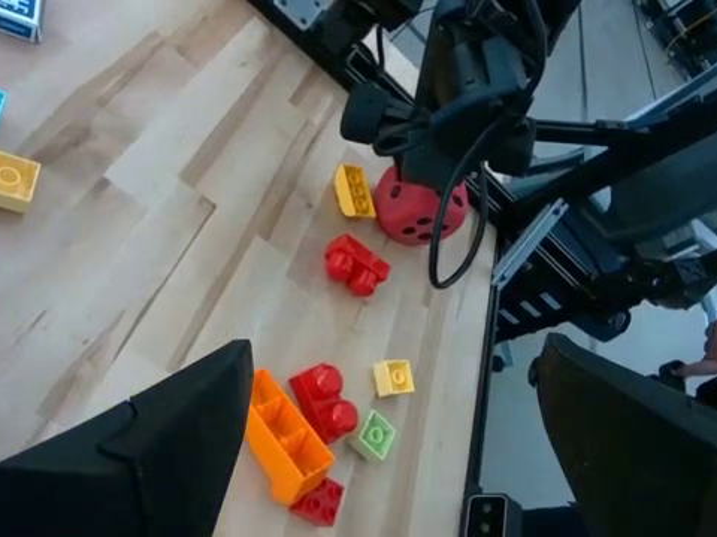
The camera sees the surface at 139,439 at a depth of 2.4 inches.
Between the surface at 248,224 and the surface at 298,425, the nearer to the camera turns out to be the surface at 298,425.
The vector from the surface at 298,425 to the surface at 248,224 has a length of 7.6 inches.
The surface at 302,115 has a depth from the camera of 22.0 inches.
The camera is separated from the surface at 671,145 by 22.6 inches.
